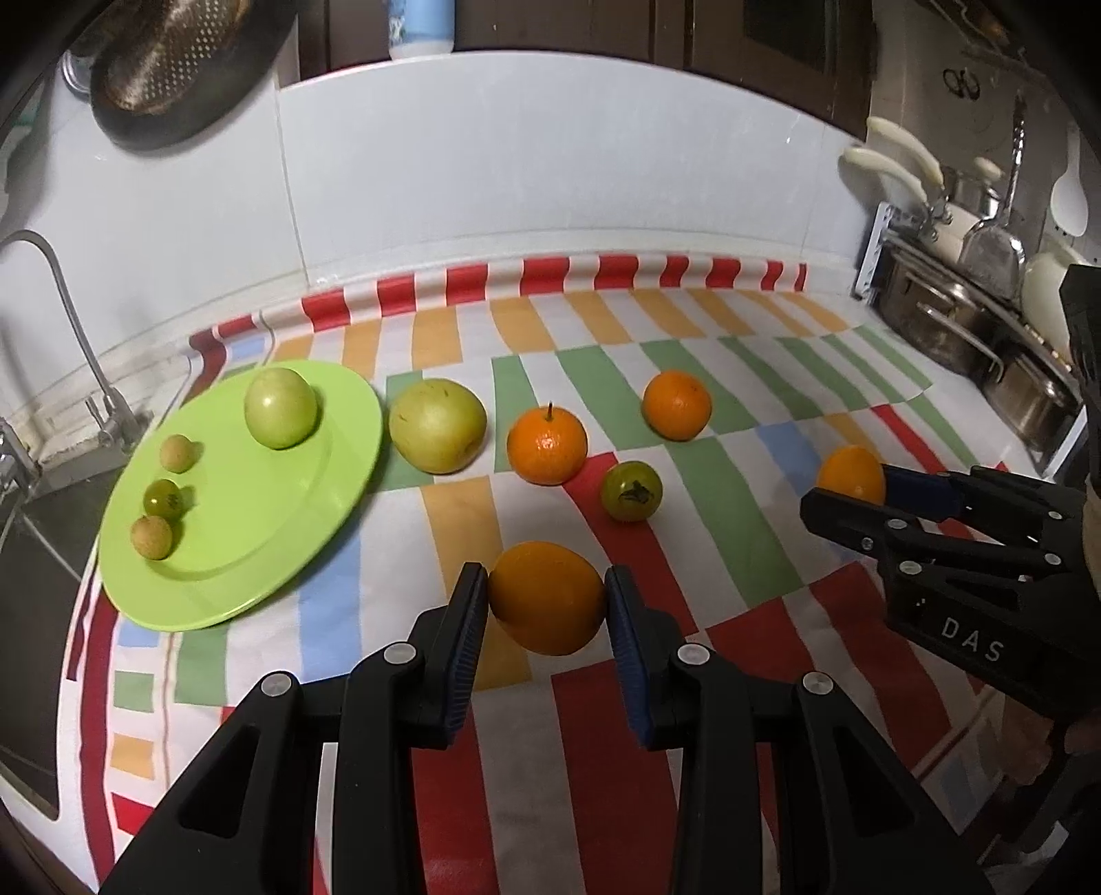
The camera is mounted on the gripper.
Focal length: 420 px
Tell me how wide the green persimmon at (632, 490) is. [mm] 29 millimetres, roughly.
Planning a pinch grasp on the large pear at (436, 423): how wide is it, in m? Looks like 0.049 metres.
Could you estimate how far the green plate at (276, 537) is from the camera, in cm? That's 18.0 centimetres.
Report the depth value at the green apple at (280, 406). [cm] About 21.2 centimetres from the camera.
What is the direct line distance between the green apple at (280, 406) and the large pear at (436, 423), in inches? Somewhere around 4.2 inches.
